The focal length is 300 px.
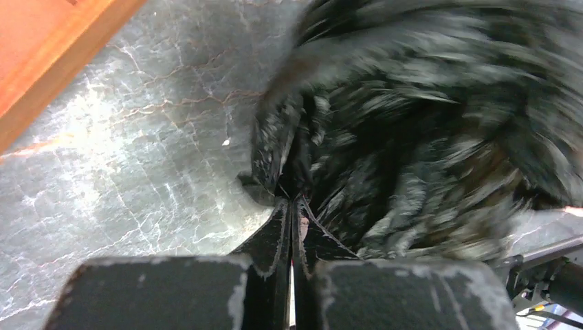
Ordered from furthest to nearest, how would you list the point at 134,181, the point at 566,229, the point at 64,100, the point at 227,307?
the point at 566,229
the point at 134,181
the point at 64,100
the point at 227,307

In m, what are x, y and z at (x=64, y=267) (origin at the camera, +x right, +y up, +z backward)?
(-0.133, -0.059, -0.169)

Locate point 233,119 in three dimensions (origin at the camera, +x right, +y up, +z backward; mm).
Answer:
(-40, 30, -191)

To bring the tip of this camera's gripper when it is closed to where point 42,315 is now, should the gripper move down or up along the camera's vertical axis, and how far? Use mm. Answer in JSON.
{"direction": "down", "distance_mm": 68}

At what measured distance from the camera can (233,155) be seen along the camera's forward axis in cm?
19.7

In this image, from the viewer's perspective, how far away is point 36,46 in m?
0.140

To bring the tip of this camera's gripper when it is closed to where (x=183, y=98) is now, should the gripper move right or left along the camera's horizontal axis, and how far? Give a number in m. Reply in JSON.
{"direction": "left", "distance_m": 0.065}

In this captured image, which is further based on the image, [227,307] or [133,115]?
[133,115]

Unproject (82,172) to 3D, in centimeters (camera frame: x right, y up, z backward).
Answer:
(-11.8, -0.3, -16.3)

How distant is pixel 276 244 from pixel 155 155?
4.78 inches

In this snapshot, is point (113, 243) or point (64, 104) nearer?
point (64, 104)

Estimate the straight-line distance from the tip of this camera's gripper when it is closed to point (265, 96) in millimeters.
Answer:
71

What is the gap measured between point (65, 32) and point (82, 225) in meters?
0.108

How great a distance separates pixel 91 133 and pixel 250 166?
0.304 ft

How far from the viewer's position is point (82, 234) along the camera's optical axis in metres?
0.169

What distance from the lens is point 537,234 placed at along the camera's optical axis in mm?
394

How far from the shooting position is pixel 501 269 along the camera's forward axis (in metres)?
0.374

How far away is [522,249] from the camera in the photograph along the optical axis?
1.267 feet

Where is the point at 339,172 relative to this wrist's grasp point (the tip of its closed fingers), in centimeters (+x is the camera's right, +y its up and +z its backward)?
(3.0, 1.5, -4.5)

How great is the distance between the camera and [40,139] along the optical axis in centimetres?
15.2

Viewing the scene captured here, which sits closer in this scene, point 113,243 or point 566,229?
point 113,243

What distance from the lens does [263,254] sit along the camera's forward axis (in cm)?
8.0

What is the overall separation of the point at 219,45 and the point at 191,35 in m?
0.016

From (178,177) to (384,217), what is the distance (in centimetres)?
13.8

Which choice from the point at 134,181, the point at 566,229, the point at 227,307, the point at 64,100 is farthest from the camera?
the point at 566,229

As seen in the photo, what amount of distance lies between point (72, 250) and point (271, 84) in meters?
0.152

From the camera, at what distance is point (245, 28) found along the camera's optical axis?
0.597 ft
